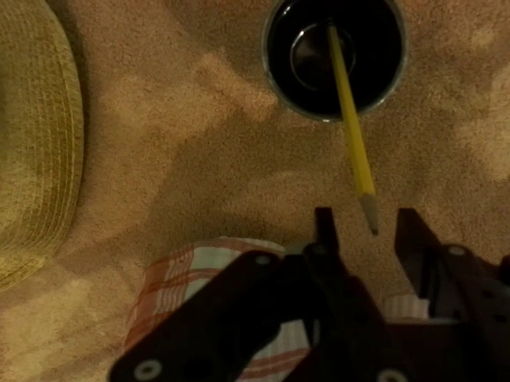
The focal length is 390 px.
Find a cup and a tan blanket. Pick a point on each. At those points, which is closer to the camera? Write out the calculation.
Cup: pixel (366, 19), depth ~ 22.4 cm
Tan blanket: pixel (498, 130), depth ~ 29.1 cm
Comparison: 22.4 < 29.1
Answer: cup
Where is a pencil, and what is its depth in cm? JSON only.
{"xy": [349, 115], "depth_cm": 19.1}
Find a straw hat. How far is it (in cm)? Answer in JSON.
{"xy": [14, 198], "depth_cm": 26.8}
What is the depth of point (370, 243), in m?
0.316
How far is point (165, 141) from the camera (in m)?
0.296
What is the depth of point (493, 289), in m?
0.099
